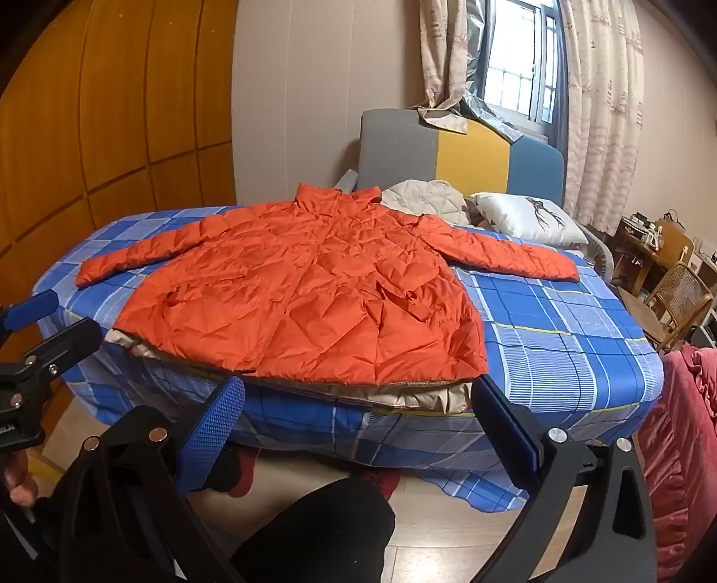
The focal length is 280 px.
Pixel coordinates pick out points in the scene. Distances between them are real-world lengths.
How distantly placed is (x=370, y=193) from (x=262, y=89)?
140.7 cm

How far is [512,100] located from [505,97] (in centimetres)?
5.5

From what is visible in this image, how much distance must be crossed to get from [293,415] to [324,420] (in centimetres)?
3.9

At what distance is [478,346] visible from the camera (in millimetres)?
273

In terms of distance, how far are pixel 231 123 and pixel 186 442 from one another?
2020 mm

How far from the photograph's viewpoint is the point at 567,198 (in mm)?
1177

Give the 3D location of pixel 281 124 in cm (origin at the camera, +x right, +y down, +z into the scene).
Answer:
(-48.8, -111.4, 145.8)

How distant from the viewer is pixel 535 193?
3.823 ft

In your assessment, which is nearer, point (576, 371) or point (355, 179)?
point (576, 371)

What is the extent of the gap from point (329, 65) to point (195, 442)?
1.820 meters

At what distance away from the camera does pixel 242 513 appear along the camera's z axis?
51.0 centimetres

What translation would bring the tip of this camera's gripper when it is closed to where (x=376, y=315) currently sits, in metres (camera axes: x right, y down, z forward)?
(0.019, -0.019, 0.183)

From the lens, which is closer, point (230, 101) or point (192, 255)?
point (192, 255)

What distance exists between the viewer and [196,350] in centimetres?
26.7

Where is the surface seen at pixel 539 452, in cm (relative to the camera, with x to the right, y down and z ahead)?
(5.2, 4.4, 5.8)

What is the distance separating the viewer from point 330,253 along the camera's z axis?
45.8 cm

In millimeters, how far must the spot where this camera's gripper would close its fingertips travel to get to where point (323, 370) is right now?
134

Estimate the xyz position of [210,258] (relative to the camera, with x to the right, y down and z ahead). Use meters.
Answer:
(-0.261, -0.074, 0.434)

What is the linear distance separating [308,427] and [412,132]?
1.309m

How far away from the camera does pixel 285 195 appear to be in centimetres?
175.0

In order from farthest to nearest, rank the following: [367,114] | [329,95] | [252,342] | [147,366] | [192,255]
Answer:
[329,95] → [367,114] → [192,255] → [147,366] → [252,342]

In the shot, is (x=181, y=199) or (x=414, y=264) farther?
(x=181, y=199)

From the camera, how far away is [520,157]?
110.4 centimetres

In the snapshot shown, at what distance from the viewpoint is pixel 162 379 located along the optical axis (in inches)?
13.20

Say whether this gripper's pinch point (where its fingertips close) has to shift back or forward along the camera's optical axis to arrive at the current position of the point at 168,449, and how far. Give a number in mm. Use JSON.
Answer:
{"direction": "back", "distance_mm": 72}

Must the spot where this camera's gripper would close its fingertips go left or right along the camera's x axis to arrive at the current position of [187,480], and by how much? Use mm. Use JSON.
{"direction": "left", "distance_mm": 52}

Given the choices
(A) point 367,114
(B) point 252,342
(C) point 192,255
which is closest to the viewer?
(B) point 252,342
